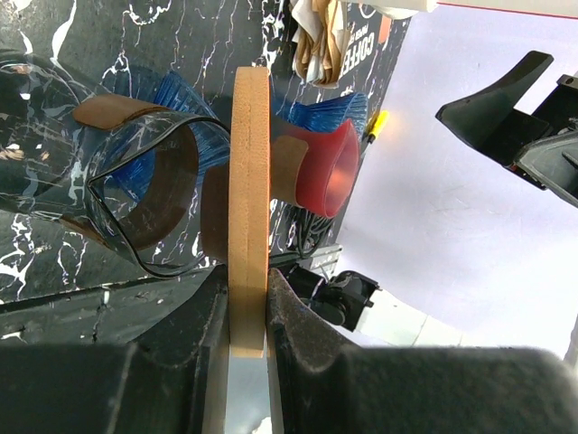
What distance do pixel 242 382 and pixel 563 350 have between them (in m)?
0.596

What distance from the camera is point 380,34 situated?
21.35 inches

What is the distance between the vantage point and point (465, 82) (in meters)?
0.829

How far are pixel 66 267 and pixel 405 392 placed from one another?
0.967 feet

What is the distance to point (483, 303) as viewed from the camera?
2.674ft

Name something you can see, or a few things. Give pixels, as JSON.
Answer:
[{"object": "clear glass dripper", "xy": [58, 154]}]

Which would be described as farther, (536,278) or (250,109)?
(536,278)

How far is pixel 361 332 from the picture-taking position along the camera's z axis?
60.4 cm

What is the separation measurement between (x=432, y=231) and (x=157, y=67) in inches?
27.83

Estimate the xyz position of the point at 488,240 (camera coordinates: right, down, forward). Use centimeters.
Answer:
(39.4, 4.8, 81.1)

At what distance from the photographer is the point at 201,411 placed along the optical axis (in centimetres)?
5.5

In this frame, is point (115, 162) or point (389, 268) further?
point (389, 268)

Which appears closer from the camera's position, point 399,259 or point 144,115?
point 144,115

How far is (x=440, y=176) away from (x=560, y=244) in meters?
0.245

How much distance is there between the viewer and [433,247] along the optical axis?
852 millimetres

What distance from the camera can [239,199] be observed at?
4.32 inches

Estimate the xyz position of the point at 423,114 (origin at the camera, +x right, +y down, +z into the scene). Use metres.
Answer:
(0.283, -0.218, 0.859)

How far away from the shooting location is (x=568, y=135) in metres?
0.304
